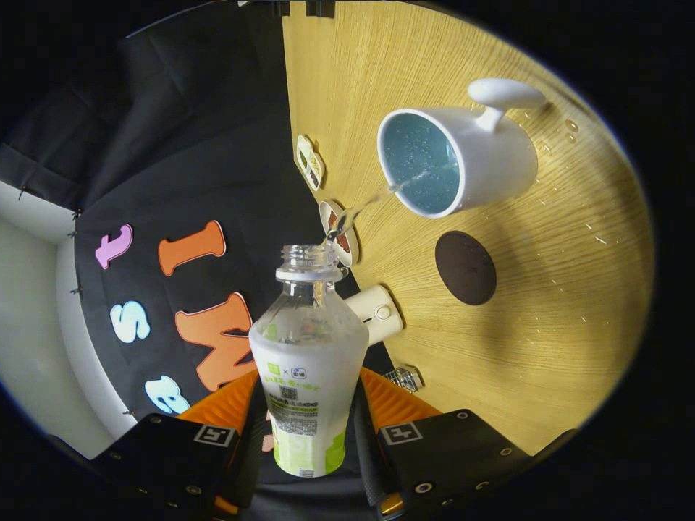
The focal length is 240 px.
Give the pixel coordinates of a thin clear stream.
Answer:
(368, 204)

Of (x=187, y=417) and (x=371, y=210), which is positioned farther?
(x=371, y=210)

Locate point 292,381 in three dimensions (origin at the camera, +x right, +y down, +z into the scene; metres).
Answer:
(-0.023, 0.062, 0.091)

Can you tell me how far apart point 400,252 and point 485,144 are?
0.293 m

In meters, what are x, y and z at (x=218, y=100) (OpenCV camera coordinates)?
(-0.530, -0.850, 0.713)

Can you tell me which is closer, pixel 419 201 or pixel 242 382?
pixel 242 382

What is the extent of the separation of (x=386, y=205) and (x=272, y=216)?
535 millimetres

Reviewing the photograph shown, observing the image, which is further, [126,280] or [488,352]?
[126,280]

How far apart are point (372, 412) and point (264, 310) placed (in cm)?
68.5

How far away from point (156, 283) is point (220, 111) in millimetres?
911

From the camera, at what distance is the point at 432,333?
1.169ft

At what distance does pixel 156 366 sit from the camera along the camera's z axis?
23.99 inches

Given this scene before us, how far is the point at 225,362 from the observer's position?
2.139 feet

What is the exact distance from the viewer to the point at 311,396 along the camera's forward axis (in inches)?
3.65

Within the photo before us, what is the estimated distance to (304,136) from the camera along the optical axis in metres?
0.540

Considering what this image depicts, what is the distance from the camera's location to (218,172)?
2.600 feet

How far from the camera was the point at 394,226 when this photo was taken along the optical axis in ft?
1.171

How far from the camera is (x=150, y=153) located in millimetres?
736
